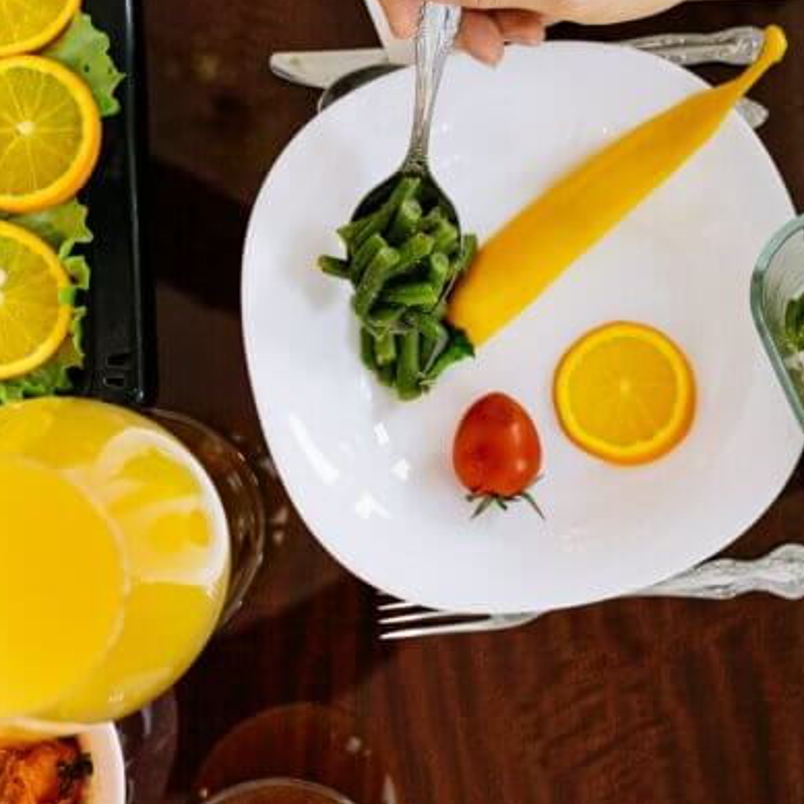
**Can you estimate how wide the small white plate seen at (619, 277) actually is in metres?**
0.227

**What's the biggest dimension of the silver knife seen at (662, 46) in metres?**
0.200

**Report the point-to-point distance between the serving spoon with green beans seen at (412, 211) and the silver knife seen at (662, 46). (Unit: metres)**
0.126

**Work out how far the small white plate seen at (619, 277) is from the camera's viewpoint. (Unit: metres)**
0.785

**What distance is there between the black serving tray seen at (118, 139) and the small white plate seen at (619, 277) in metres?**
0.207

